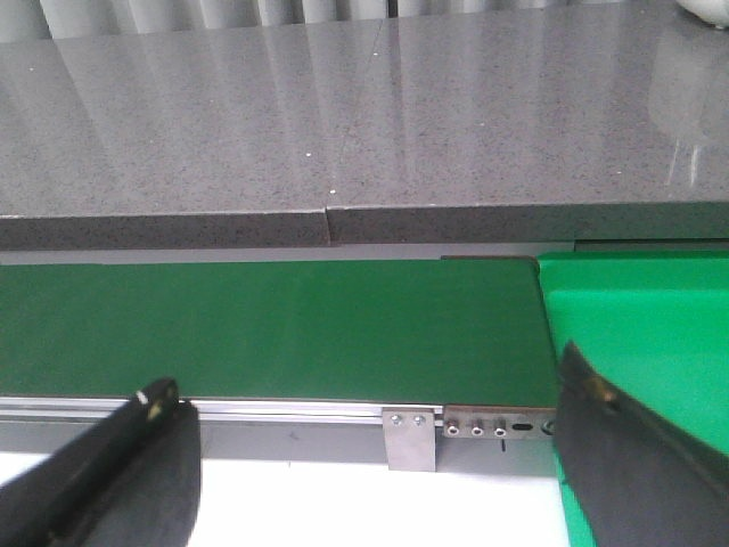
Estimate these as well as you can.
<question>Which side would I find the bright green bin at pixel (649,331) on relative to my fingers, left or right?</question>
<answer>My answer: right.</answer>
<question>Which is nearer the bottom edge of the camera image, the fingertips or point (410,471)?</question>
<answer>Point (410,471) is closer to the bottom edge than the fingertips.</answer>
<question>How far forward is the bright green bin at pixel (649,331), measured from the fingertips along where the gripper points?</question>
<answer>33.3 cm or so.</answer>
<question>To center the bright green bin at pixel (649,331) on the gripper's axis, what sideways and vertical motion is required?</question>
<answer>You'd move 24.0 cm right and 15.4 cm down.</answer>
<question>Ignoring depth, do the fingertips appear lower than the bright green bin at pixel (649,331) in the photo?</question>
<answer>Yes.</answer>
